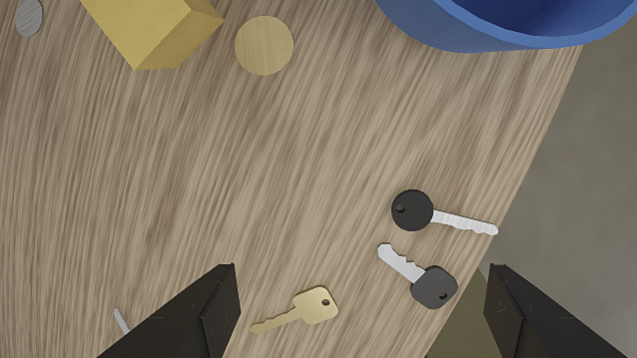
Operator: how far do I still have to push forward to be even with the block at [143, 1]
(in millimeters) Use a full sentence.
Robot: Along where the gripper points, the separation between its tips and the block at [143, 1] is 33 millimetres.
Operator: How far left/right, up/down and in/out from the fingertips is pixel [207, 56], in millimeters? Use a full sentence.
Robot: From the current fingertip position, pixel [207, 56] is reached by moving 67 millimetres to the left, 68 millimetres up and 74 millimetres forward.
Operator: For the tool to point directly at the block at [143, 1], does it move up or down in the camera picture? Use a full sentence.
Robot: To point right at the block at [143, 1], the image-frame shift for the gripper is up.
Operator: fingertips—the key at [421, 278] distance, in millimeters? Reply in plain English.
Robot: Straight-line range from the fingertips to the key at [421, 278]: 84 millimetres.
